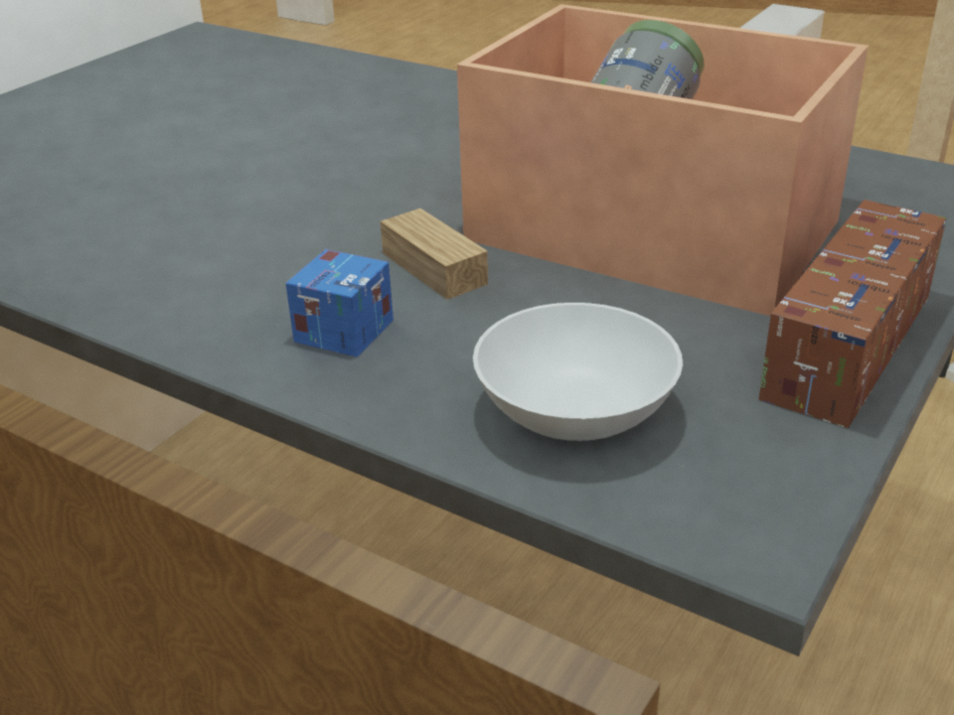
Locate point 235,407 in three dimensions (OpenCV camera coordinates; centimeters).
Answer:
(-18.6, 3.9, 84.1)

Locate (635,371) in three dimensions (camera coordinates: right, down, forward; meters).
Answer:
(0.119, 0.011, 0.819)

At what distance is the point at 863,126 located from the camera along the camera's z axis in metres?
2.919

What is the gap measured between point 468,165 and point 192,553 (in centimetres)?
64.2

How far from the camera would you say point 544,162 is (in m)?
0.948

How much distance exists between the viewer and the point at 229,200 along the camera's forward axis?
1.125 meters

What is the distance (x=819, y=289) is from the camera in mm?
793

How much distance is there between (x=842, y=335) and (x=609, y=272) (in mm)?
267

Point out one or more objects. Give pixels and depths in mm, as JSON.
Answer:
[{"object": "bowl", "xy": [577, 368], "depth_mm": 838}, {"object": "box", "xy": [850, 312], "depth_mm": 766}]

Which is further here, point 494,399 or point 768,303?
point 768,303

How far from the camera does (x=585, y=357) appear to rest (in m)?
0.840

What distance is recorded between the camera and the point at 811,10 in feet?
9.205

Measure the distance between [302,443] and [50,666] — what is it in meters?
0.294

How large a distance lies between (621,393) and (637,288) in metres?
0.167

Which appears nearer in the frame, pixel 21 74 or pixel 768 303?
pixel 768 303

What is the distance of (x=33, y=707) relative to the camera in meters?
0.593

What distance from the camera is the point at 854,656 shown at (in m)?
1.429

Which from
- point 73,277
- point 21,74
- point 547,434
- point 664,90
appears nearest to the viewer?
point 547,434
